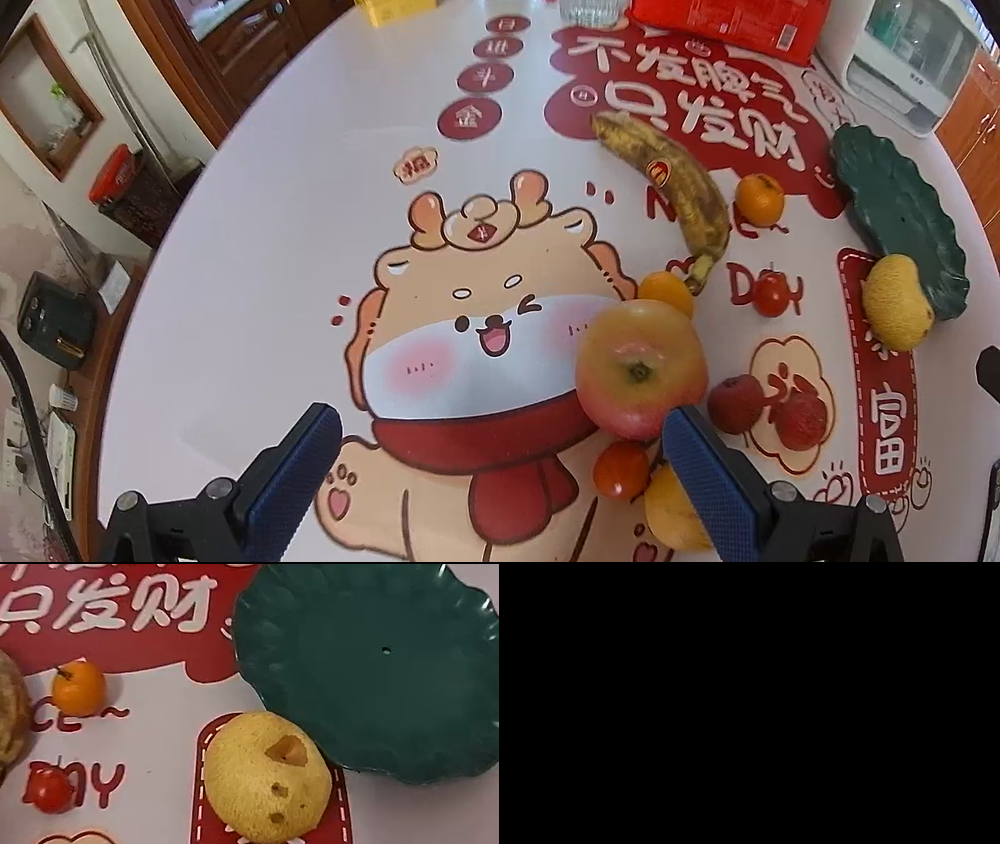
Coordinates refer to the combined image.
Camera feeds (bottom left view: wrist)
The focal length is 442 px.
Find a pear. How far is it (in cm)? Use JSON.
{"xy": [268, 779], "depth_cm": 21.1}
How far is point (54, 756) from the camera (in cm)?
29.4
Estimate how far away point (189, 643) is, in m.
0.337
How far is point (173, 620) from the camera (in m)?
0.352
